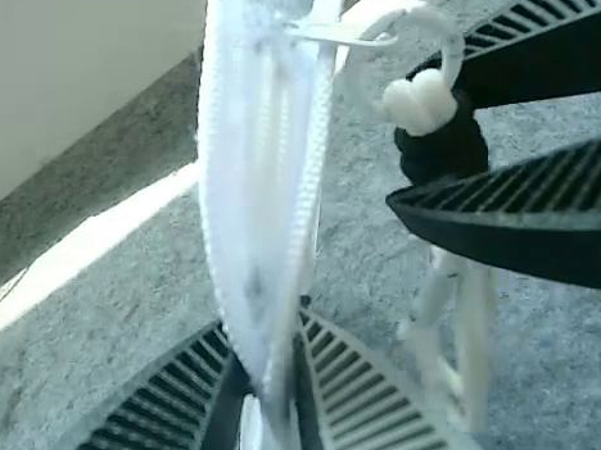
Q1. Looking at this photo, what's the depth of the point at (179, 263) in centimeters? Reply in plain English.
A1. I'd say 37.5 cm.

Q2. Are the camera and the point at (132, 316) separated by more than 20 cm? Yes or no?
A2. yes

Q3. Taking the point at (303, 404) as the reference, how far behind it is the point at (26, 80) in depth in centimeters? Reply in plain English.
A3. By about 37.1 cm.

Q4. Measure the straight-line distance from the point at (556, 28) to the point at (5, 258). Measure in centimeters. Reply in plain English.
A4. Best guess: 44.1 cm.

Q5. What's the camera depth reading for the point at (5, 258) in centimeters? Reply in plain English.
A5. Its depth is about 44.7 cm.

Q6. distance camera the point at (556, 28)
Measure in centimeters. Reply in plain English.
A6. Maybe 11.0 cm.

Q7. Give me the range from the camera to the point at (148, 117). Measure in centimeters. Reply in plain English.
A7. The depth is 49.8 cm.

